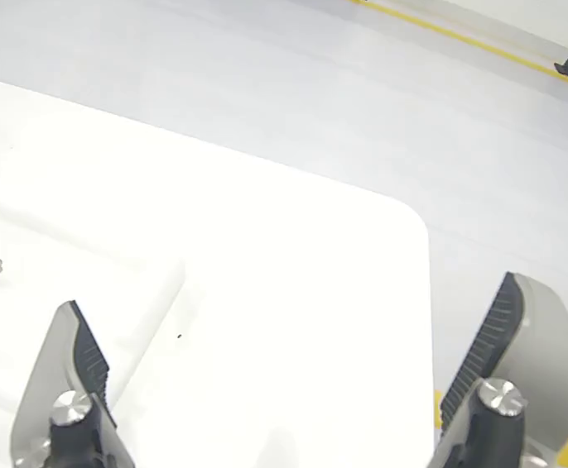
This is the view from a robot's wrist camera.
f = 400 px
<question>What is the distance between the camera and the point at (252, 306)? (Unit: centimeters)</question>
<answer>It's about 37.1 centimeters away.</answer>
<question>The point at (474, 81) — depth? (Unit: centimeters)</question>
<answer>228.7 centimeters, roughly.</answer>
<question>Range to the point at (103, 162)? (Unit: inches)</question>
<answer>Close to 17.7 inches.</answer>
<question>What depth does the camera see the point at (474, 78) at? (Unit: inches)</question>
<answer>Around 90.8 inches.</answer>
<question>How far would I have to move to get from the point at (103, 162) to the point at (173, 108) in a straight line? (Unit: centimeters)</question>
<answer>Close to 126.2 centimeters.</answer>
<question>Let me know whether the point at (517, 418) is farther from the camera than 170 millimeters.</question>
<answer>No.</answer>
